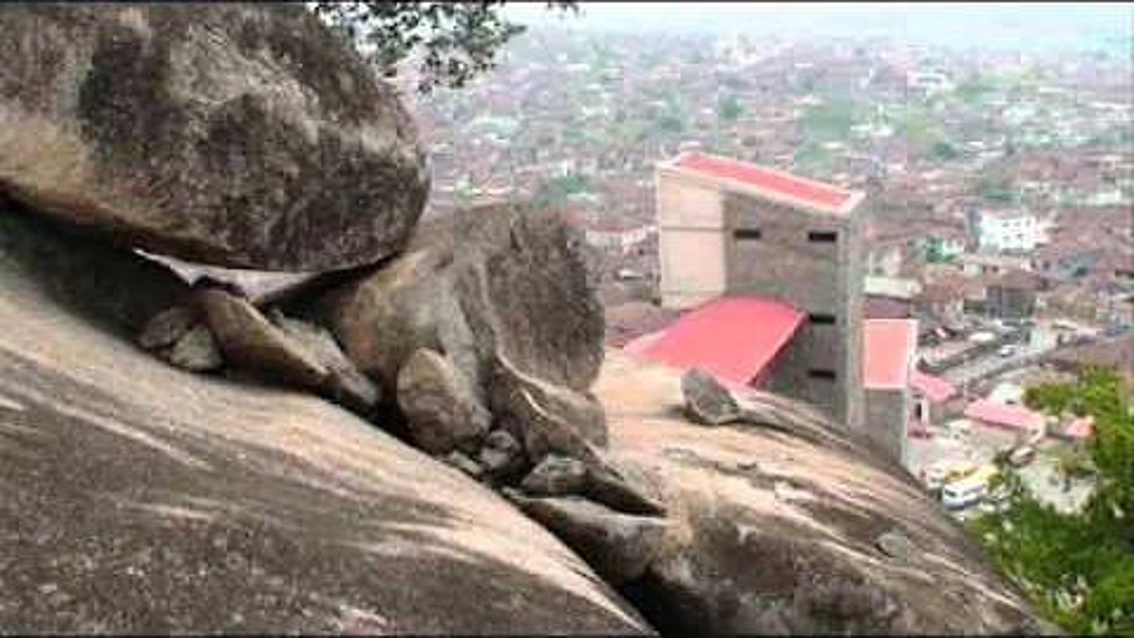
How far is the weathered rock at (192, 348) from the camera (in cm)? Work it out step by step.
Edges: (168, 362), (208, 329)
True size ≈ 30.0 cm
Size in the image = √((208 − 168)² + (362 − 329)²) = 52 px
Focal length ≈ 1590 px
Depth = focal length × true size ÷ size in the image = 1590 × 30.0 ÷ 52 = 917.3 cm
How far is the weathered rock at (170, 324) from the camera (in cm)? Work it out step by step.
Edges: (141, 345), (193, 308)
True size ≈ 37.9 cm
Size in the image = √((193 − 141)² + (345 − 308)²) = 64 px
Depth = focal length × true size ÷ size in the image = 1590 × 37.9 ÷ 64 = 941.6 cm
